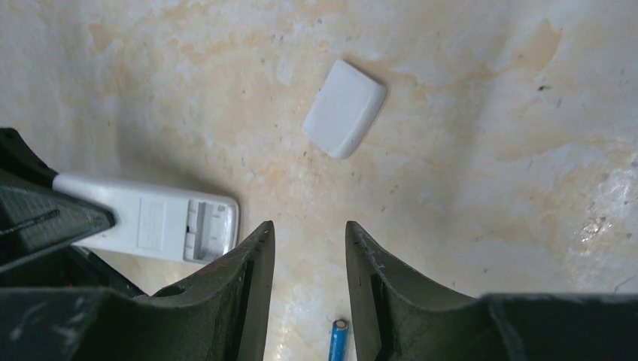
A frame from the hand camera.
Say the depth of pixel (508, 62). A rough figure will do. Roughly 15 cm.
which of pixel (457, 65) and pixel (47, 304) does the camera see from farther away Pixel (457, 65) lies farther out.
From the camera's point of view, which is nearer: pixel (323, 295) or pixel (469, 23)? pixel (469, 23)
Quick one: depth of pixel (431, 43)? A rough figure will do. It's about 16 cm away.
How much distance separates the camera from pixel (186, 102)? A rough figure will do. That's 26 cm.
